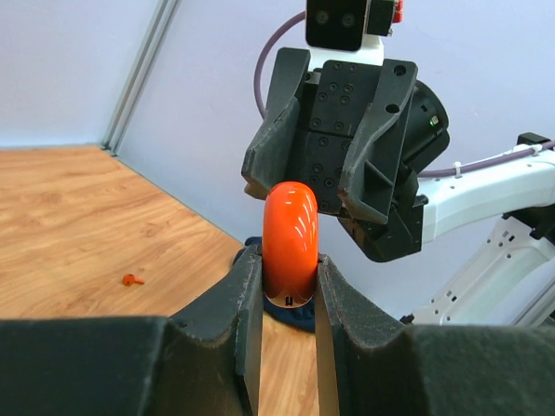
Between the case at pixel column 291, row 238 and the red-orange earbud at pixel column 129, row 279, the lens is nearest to the case.
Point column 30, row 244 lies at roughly 48 cm from the camera.
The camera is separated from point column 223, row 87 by 83 cm.
